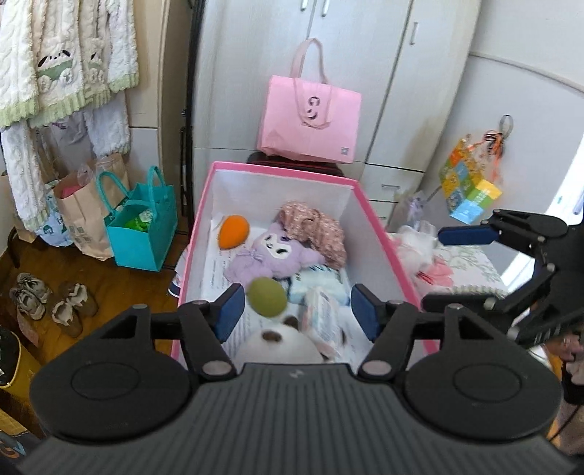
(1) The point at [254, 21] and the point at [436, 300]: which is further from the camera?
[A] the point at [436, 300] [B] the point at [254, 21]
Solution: B
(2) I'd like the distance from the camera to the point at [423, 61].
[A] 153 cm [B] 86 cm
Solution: B
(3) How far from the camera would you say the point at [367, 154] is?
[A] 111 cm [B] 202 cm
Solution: A
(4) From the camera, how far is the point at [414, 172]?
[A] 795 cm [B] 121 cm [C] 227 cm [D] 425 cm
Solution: B
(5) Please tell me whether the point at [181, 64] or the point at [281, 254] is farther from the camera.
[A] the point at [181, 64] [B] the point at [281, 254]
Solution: A
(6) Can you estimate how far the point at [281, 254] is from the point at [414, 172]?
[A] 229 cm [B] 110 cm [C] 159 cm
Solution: B
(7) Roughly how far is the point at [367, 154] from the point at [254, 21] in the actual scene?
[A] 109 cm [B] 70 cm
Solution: B
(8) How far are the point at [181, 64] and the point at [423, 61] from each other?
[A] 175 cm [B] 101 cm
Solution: B
